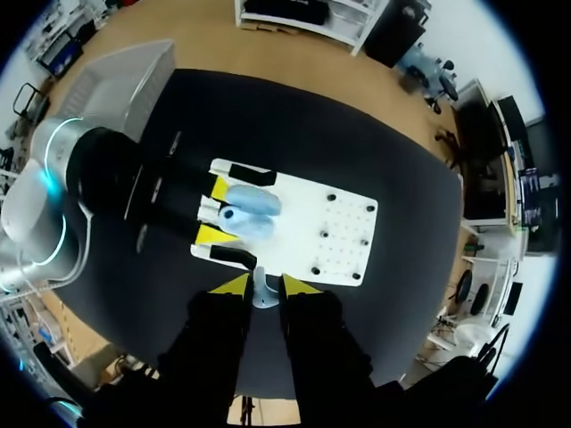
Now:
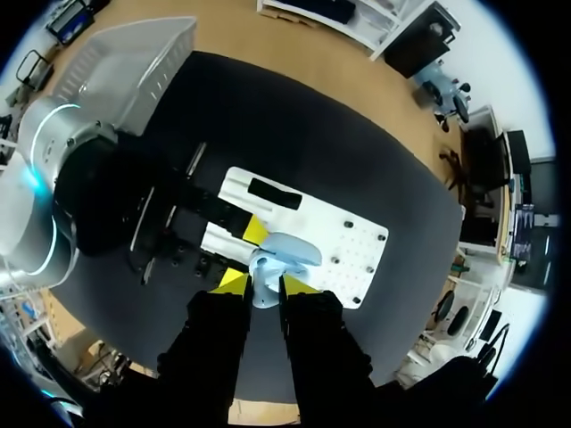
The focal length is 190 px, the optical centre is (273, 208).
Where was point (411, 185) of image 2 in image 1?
[395, 156]
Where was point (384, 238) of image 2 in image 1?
[374, 209]
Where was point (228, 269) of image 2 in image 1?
[202, 224]
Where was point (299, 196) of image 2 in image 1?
[273, 174]
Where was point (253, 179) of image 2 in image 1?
[232, 165]
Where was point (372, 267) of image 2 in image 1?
[366, 239]
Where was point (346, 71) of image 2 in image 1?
[329, 70]
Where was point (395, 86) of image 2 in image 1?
[380, 77]
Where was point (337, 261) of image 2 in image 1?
[326, 235]
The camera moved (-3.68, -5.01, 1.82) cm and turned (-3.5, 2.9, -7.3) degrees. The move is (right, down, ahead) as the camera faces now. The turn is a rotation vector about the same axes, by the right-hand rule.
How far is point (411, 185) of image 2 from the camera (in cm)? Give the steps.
In image 1: (395, 156)
Lens distortion: too large to triangulate
Estimated depth ~ 32.0 cm
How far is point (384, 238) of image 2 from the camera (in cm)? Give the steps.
In image 1: (374, 209)
Lens distortion: too large to triangulate
Estimated depth ~ 29.5 cm
